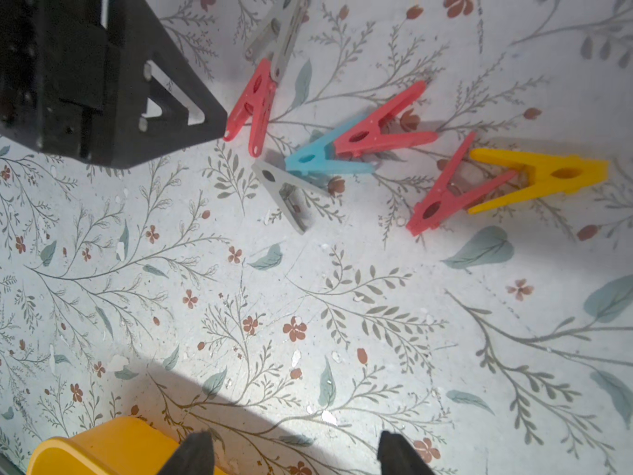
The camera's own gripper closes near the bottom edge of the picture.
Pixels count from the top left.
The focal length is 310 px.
You're looking through the wrist camera. How would you move to aim straight at the grey A-shaped plastic clothespin at 280,24? left: 1.1 centimeters and up: 13.4 centimeters
What's the approach-axis offset to the grey A-shaped plastic clothespin at 280,24 from the fingertips? roughly 19.3 centimeters
